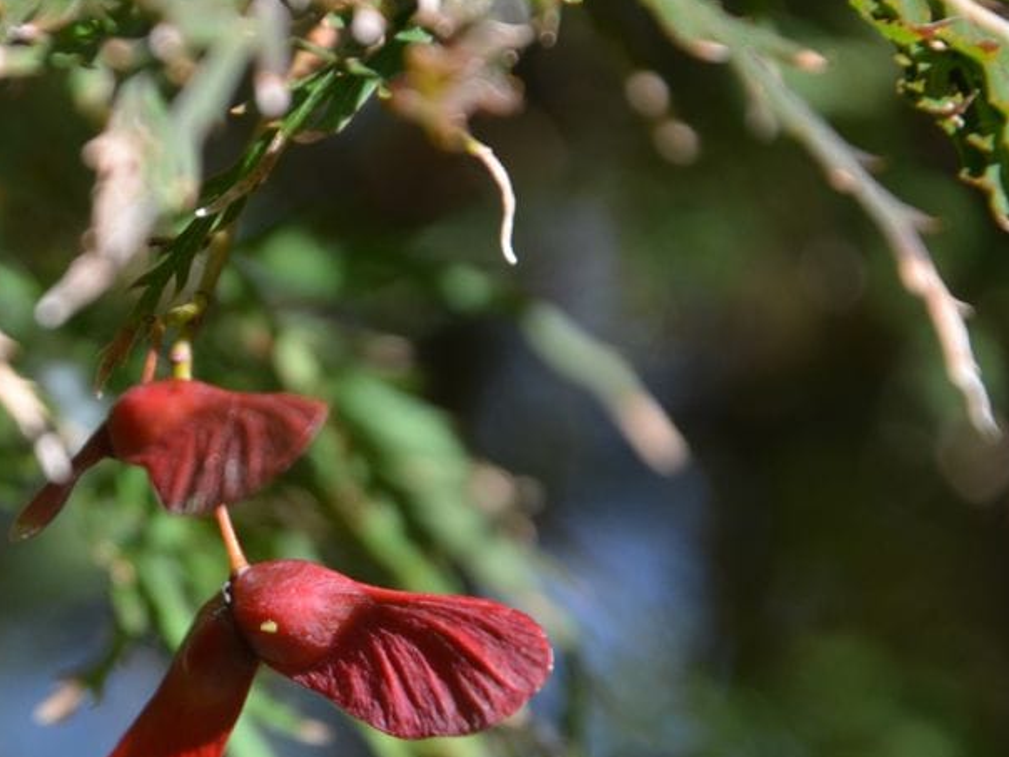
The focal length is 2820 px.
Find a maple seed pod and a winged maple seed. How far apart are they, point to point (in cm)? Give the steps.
Maple seed pod: at (391, 649), depth ≈ 15.2 cm
Winged maple seed: at (314, 654), depth ≈ 15.2 cm
Offset across the image ≈ 0.4 cm
Depth offset = 15.2 - 15.2 = 0.0 cm
Straight-line distance = √(offset across the image² + depth offset²) = √(0.4² + 0.0²) = 0.4 cm
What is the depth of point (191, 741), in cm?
15.4
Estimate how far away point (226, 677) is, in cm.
15.4
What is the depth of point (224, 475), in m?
0.15
